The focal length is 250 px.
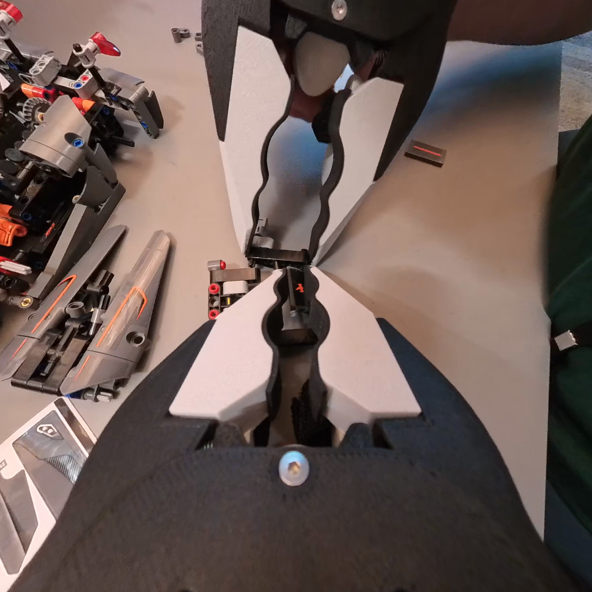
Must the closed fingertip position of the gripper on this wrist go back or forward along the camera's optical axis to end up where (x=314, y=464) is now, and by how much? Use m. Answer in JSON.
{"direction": "back", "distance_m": 0.102}

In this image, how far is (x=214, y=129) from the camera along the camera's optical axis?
212 millimetres

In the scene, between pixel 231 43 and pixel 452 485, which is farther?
pixel 231 43

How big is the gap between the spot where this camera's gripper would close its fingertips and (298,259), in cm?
1.3

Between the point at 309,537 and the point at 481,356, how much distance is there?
0.542 ft

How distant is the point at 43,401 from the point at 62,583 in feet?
0.50

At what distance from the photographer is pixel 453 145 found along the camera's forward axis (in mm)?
216

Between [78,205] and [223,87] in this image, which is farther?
[78,205]

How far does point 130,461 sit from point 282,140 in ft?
0.76

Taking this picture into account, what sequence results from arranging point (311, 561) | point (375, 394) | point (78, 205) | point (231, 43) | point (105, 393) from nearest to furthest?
1. point (311, 561)
2. point (375, 394)
3. point (231, 43)
4. point (105, 393)
5. point (78, 205)

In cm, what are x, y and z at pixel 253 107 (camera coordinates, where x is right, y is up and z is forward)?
(-1.9, 8.3, 11.0)

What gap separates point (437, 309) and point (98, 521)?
7.18 inches

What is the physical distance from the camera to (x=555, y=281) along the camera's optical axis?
0.548 feet

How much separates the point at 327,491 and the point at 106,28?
41.4cm

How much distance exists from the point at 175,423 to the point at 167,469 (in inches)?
0.50

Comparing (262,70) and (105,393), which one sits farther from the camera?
(105,393)

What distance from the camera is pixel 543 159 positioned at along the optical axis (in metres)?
0.21

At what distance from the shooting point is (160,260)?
0.533 ft

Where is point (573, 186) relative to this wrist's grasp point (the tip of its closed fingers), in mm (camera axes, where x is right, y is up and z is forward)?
(192, 60, 20)

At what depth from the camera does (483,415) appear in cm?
14.7

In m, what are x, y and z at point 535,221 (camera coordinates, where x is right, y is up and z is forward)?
(0.186, 0.058, 0.193)

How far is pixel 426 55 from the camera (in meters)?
0.10

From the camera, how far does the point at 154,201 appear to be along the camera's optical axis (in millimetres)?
186

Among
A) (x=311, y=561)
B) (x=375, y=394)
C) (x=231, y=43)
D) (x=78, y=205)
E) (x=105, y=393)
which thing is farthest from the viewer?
(x=78, y=205)

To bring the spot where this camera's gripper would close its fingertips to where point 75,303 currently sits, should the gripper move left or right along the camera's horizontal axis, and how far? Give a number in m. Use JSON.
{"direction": "left", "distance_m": 0.130}

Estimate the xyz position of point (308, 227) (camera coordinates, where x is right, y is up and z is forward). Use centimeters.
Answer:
(0.9, 5.1, 18.5)

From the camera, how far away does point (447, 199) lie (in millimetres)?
197
